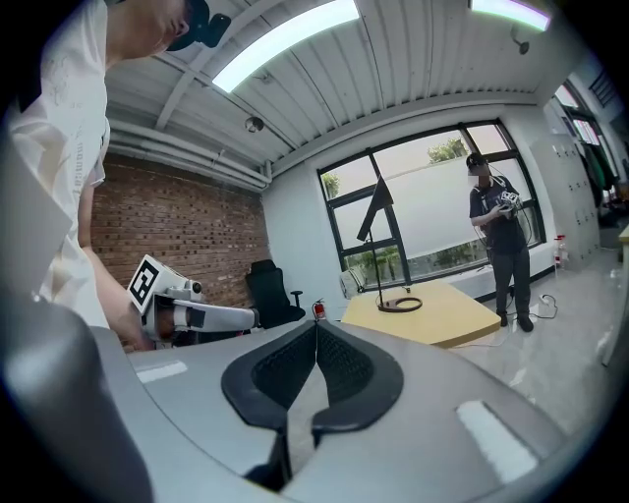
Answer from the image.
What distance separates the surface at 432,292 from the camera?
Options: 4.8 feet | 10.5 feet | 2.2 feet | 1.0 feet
2.2 feet

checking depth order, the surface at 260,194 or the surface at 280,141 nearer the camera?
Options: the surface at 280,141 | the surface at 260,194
the surface at 280,141

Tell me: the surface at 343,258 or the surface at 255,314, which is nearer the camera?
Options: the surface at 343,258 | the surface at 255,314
the surface at 255,314

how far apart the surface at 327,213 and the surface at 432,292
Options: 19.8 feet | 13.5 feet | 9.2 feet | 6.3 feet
6.3 feet

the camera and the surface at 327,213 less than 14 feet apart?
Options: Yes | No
Yes

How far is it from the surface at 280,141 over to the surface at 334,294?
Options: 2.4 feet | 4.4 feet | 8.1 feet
8.1 feet

